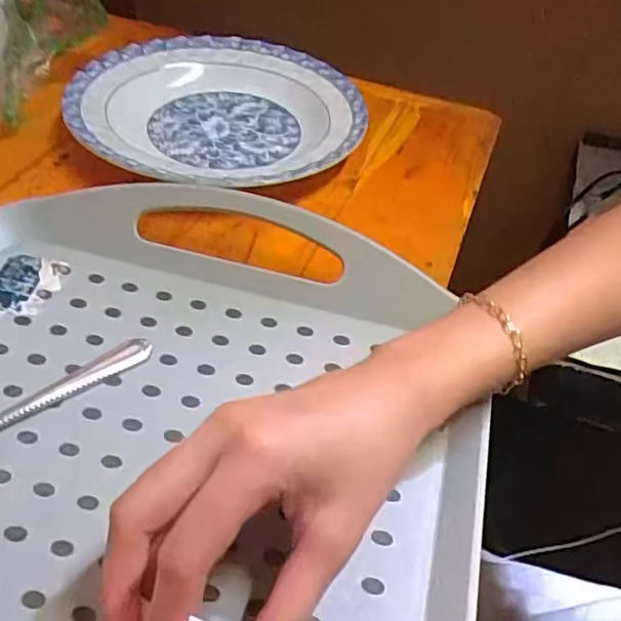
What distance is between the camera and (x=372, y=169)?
19.33 inches

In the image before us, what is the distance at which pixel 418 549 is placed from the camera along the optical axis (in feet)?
0.876

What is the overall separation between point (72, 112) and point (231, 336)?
0.223m

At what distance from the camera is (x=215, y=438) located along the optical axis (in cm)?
21.8

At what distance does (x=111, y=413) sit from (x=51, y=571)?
0.250 feet

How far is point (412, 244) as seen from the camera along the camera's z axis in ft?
1.394

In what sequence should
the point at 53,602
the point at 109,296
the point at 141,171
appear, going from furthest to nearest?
1. the point at 141,171
2. the point at 109,296
3. the point at 53,602

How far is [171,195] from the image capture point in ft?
1.214

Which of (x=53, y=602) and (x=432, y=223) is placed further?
(x=432, y=223)

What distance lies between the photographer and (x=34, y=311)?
34.2 cm

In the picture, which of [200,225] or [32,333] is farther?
[200,225]

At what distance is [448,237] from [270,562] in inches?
10.17

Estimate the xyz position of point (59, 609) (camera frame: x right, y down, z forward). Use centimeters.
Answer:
(-9.6, 11.4, 24.0)

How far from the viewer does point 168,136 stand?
0.484 metres

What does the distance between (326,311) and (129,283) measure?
11.4 cm

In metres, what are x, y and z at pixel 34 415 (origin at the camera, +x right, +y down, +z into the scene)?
(-0.130, 0.050, 0.297)

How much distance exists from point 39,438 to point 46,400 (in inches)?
0.85

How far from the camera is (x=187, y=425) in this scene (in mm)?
302

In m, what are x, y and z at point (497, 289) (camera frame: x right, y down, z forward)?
(0.092, -0.010, 0.308)

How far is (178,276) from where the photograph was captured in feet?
1.207

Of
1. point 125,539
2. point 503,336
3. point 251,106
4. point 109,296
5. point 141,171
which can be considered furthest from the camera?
point 251,106

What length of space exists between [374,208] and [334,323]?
12.6 centimetres

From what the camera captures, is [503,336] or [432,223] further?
[432,223]
